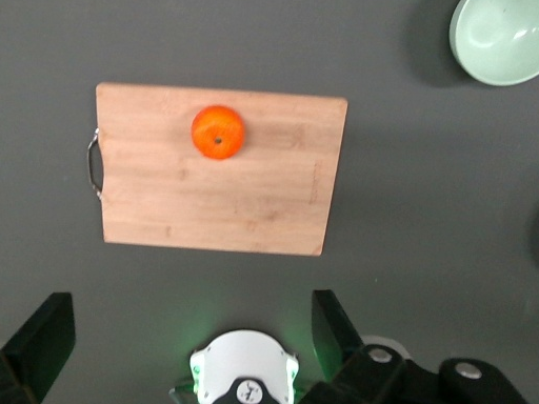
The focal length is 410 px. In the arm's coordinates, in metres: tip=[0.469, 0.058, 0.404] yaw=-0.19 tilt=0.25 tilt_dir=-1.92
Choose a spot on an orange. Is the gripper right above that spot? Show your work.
Orange: pixel (218, 127)
Going straight down, the gripper lands at: (222, 120)
Gap right in the picture ~ -0.006 m
Gap up in the picture ~ -0.008 m
Picture right, in the arm's axes = (cos(yaw), sin(yaw)) = (cos(-0.19), sin(-0.19)) = (0.982, -0.189)
Picture up, in the arm's axes = (-sin(yaw), cos(yaw)) = (0.189, 0.982)
Move = gap right * picture right + gap up * picture up = -0.006 * (0.982, -0.189) + (-0.008) * (0.189, 0.982) = (-0.007, -0.007) m
Target = tip + move = (0.469, 0.058) + (-0.007, -0.007) = (0.462, 0.051) m
Length of the move = sqrt((-0.007)**2 + (-0.007)**2) = 0.010 m
Lined up (within 0.02 m)? 0.010 < 0.02, so yes
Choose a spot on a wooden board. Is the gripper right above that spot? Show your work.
Wooden board: pixel (262, 200)
Going straight down, the gripper lands at: (222, 120)
Gap right in the picture ~ 0.054 m
Gap up in the picture ~ -0.130 m
Picture right, in the arm's axes = (cos(yaw), sin(yaw)) = (cos(-0.19), sin(-0.19)) = (0.982, -0.189)
Picture up, in the arm's axes = (-sin(yaw), cos(yaw)) = (0.189, 0.982)
Move = gap right * picture right + gap up * picture up = 0.054 * (0.982, -0.189) + (-0.130) * (0.189, 0.982) = (0.028, -0.138) m
Target = tip + move = (0.469, 0.058) + (0.028, -0.138) = (0.497, -0.080) m
Length of the move = sqrt(0.028**2 + (-0.138)**2) = 0.141 m
Lined up (within 0.02 m)? 0.141 >= 0.02, so no
